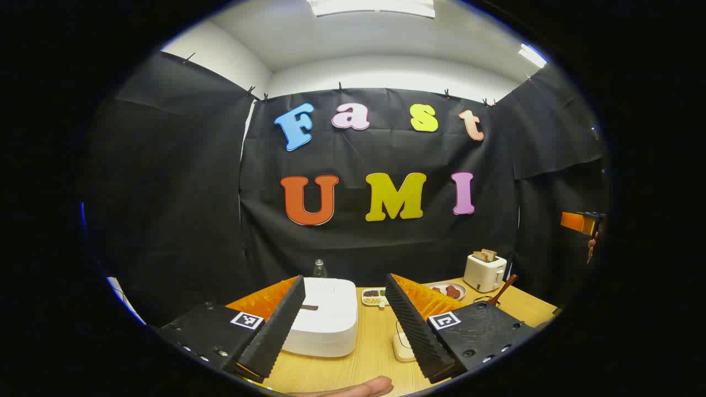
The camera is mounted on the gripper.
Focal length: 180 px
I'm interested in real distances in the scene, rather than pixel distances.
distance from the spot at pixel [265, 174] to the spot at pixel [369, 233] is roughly 0.720m
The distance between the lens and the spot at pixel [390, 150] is 0.946m.
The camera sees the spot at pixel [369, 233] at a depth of 0.950m.
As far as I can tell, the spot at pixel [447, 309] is 0.065m from the camera.
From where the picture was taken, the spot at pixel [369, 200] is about 0.945m away.
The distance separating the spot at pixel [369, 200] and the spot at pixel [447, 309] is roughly 0.884m.
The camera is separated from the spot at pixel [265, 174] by 0.951m.
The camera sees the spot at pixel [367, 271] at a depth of 0.943m.
